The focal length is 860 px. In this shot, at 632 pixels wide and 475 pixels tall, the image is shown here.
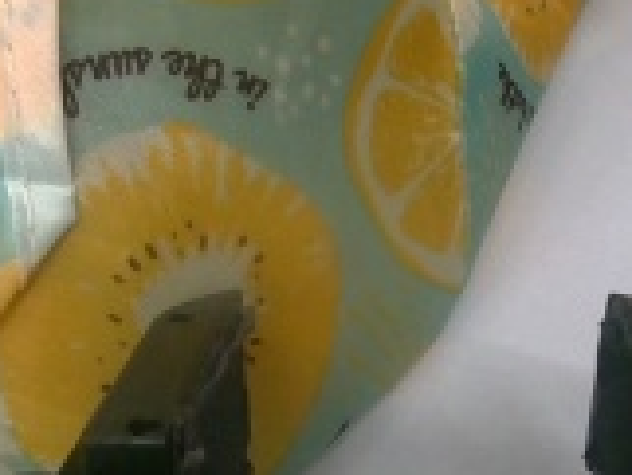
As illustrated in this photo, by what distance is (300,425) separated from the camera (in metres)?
0.11

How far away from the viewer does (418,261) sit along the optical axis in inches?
4.90

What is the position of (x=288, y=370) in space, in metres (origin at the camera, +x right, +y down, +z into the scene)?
(-0.003, 0.017, 0.110)

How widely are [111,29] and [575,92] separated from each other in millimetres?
106

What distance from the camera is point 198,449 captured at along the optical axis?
0.230 feet

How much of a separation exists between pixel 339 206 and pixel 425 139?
0.058ft

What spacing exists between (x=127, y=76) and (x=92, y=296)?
0.03 metres

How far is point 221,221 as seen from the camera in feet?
0.34

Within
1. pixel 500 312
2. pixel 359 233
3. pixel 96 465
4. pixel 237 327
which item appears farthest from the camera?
pixel 500 312

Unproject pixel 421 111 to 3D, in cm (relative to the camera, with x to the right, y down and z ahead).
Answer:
(1.5, -1.7, 12.2)

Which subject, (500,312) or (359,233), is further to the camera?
(500,312)

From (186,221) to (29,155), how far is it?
0.062 feet

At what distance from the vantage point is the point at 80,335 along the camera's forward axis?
0.312ft

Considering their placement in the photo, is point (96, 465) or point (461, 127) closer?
point (96, 465)

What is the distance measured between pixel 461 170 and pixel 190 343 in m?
0.06

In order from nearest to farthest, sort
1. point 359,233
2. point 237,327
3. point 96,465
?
point 96,465
point 237,327
point 359,233

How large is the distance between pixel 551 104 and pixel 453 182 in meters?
0.06

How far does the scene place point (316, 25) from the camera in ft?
0.36

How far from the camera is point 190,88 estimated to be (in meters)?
0.10

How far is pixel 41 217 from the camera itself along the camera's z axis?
94 mm

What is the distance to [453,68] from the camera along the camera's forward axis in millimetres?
126

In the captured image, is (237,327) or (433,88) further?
(433,88)

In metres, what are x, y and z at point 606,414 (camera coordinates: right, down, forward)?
(0.033, 0.020, 0.094)
